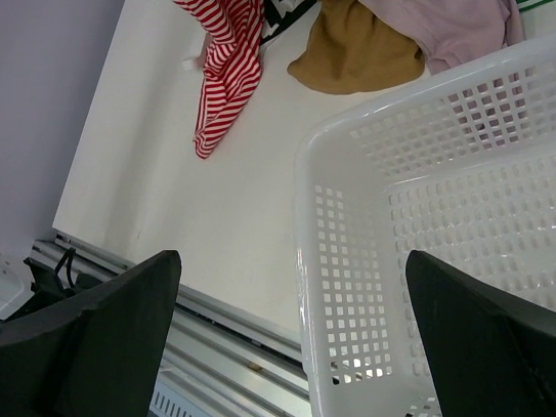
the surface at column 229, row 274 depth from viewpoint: 51 cm
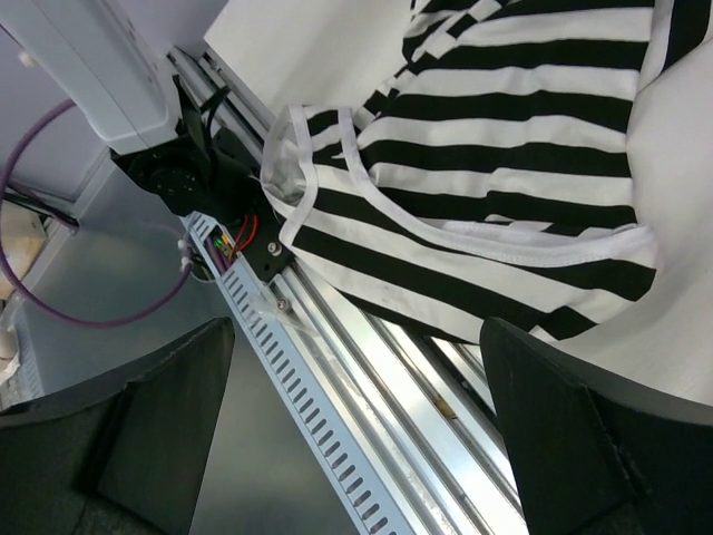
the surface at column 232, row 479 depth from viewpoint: 40 cm
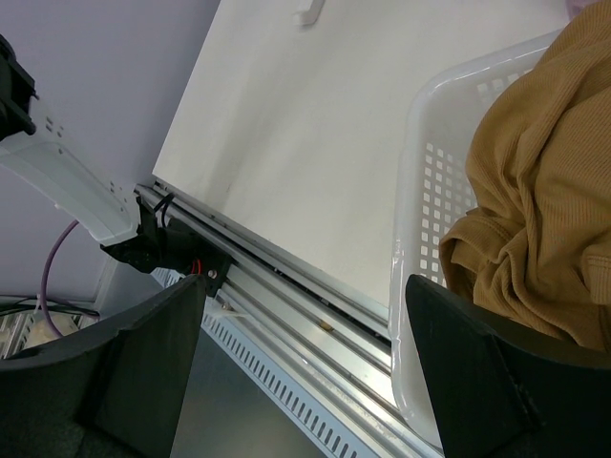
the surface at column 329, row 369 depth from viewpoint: 41 cm
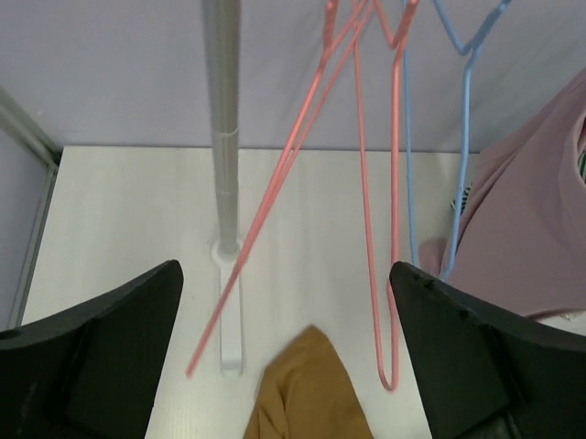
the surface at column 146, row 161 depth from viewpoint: 64 cm
